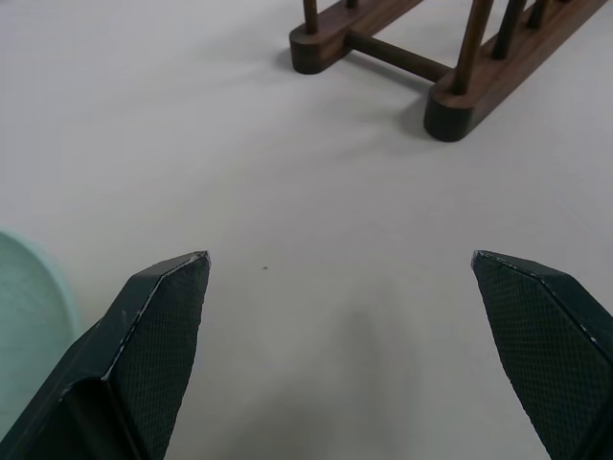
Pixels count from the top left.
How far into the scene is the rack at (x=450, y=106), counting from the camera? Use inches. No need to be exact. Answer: 7
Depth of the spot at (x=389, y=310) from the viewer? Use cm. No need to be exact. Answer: 14
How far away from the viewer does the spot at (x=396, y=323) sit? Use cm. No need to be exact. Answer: 14
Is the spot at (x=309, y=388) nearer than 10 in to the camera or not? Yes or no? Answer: yes
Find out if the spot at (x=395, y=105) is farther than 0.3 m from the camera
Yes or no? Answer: no
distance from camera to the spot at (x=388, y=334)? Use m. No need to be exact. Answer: 0.13
